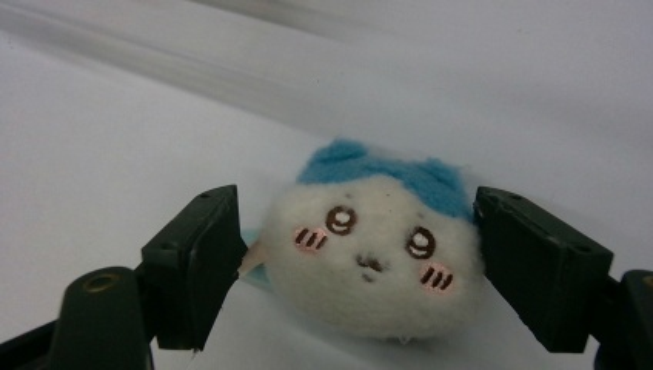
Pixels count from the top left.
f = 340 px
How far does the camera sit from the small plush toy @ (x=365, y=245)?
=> 0.083m
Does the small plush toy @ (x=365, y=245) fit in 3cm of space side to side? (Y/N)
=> N
